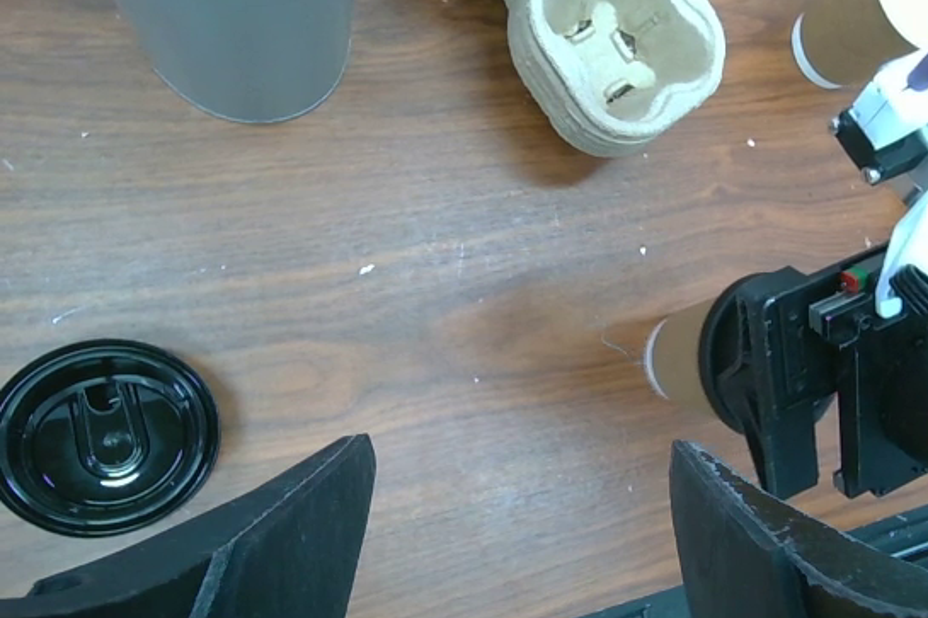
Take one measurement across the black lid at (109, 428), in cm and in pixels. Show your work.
Actual size ≈ 8.7 cm
Edge pixels: (109, 341), (109, 533)
Apparent size = 533 − 341 = 192 px
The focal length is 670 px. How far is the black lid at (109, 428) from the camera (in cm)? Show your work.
Distance = focal length × actual size ÷ apparent size = 670 × 8.7 ÷ 192 = 30.4 cm
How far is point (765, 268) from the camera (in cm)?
46.3
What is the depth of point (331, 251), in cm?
36.7
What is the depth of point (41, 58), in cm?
32.4
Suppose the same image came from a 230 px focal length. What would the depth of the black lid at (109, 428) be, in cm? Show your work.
Distance = focal length × actual size ÷ apparent size = 230 × 8.7 ÷ 192 = 10.4 cm
